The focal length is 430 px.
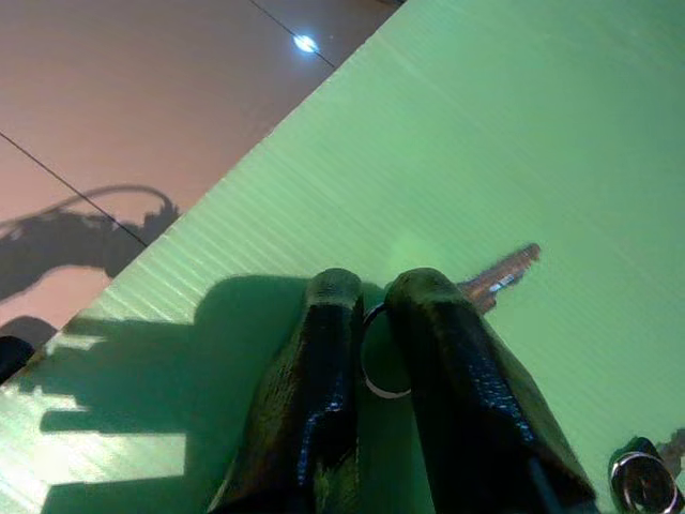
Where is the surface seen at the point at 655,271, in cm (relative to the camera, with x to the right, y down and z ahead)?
(10.5, 0.5, 14.0)

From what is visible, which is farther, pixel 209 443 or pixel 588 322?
pixel 588 322

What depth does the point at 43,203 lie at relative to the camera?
21.16 inches

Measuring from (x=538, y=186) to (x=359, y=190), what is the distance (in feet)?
0.205

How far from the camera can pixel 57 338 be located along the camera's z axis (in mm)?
86

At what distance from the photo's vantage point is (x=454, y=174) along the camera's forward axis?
4.92 inches

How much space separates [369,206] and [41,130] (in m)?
0.631

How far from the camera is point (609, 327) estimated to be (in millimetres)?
125

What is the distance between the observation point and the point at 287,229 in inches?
4.07

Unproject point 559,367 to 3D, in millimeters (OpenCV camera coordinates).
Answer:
(60, 30, 115)

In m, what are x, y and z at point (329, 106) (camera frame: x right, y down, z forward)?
(-0.003, -0.042, 0.119)

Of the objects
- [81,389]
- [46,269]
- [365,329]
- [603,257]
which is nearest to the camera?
[81,389]

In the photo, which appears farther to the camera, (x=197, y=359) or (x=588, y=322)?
(x=588, y=322)

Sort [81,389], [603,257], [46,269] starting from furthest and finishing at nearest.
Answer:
[46,269], [603,257], [81,389]

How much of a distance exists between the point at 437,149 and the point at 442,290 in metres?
0.049

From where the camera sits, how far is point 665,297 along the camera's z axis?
137 mm

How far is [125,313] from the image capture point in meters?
0.090

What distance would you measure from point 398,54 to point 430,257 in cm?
6.9

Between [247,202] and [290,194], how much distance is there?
1.1 centimetres

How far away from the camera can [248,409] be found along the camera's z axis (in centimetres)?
8.7

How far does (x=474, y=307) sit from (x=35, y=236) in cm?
59.3

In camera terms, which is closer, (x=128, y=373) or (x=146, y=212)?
(x=128, y=373)

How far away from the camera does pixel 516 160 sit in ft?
0.444
